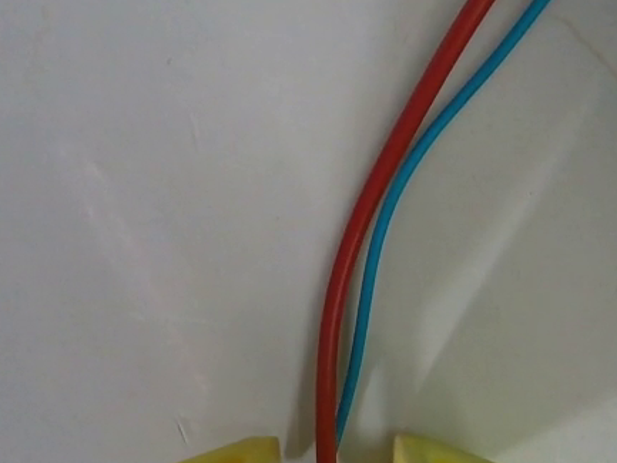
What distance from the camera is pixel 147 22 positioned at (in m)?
0.09

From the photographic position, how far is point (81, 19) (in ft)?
0.30

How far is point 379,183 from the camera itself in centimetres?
8.4

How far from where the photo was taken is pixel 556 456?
0.09m

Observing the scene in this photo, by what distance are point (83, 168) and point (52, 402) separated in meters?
0.04

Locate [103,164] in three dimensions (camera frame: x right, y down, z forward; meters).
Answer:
(-0.033, -0.011, 0.093)

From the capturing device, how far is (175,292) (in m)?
0.09

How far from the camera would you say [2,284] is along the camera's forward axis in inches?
3.86

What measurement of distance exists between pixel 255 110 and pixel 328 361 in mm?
41

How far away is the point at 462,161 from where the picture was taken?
0.276ft

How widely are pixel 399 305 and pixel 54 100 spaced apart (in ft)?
0.21

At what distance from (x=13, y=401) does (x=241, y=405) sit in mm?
42

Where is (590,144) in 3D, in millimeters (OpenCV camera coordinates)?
(41, -13, 81)

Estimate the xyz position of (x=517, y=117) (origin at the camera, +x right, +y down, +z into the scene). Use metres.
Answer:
(0.031, -0.017, 0.082)

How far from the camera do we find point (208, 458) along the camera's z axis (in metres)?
0.08

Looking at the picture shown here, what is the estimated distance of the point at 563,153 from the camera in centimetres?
8.2

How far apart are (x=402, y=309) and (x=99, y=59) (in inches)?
2.45

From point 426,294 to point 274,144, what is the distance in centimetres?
3.3
